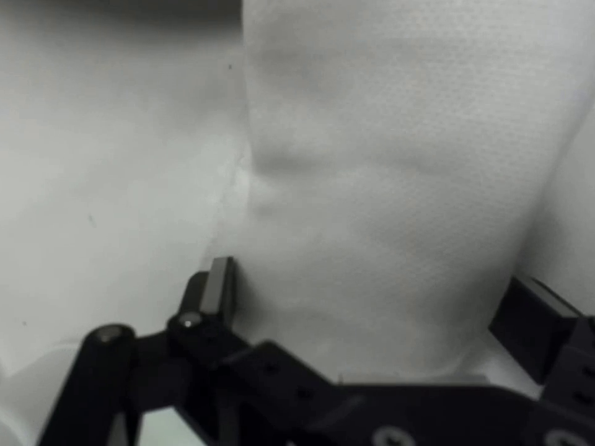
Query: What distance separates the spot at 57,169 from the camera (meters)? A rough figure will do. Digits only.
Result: 0.18
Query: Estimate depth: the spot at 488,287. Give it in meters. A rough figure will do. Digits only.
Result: 0.13
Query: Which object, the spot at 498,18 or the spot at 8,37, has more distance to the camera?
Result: spot at 8,37
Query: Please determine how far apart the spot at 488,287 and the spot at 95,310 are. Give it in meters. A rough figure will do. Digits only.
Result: 0.15
